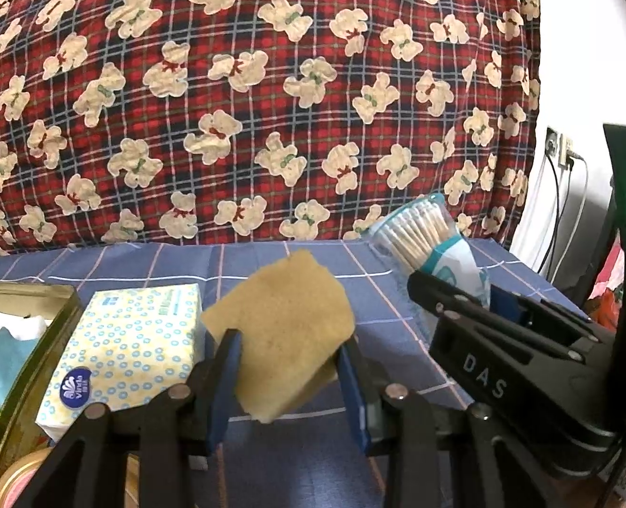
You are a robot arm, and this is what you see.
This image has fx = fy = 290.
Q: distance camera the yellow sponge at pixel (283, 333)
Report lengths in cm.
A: 10.6
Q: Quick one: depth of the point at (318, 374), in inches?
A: 3.9
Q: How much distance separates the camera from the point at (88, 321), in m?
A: 0.147
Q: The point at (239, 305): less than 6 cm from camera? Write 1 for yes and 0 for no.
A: 0
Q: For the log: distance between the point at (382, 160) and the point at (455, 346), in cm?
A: 37.9
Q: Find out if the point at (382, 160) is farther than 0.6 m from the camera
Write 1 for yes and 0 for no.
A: 0
